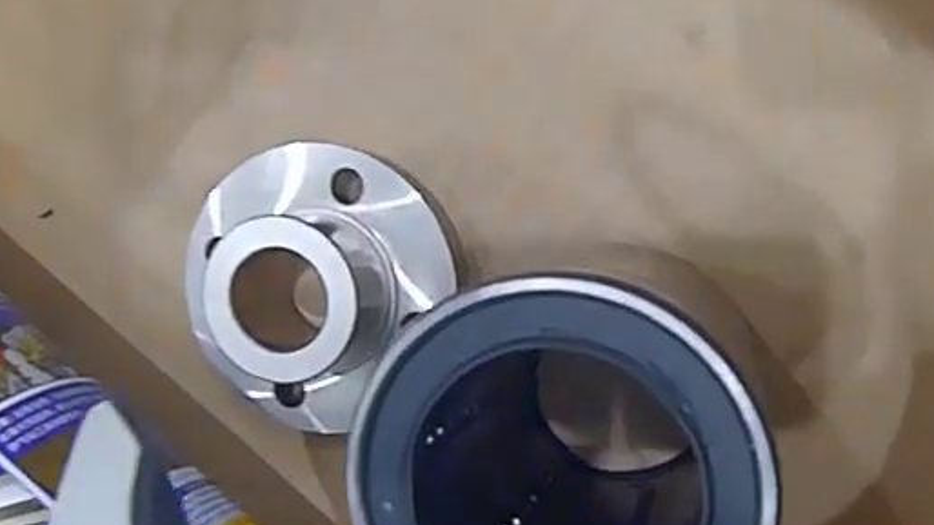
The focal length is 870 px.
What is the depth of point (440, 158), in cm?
16.5
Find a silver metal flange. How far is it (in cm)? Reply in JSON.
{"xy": [313, 247], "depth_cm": 15.0}
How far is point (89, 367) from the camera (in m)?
0.185
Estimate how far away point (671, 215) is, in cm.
16.0
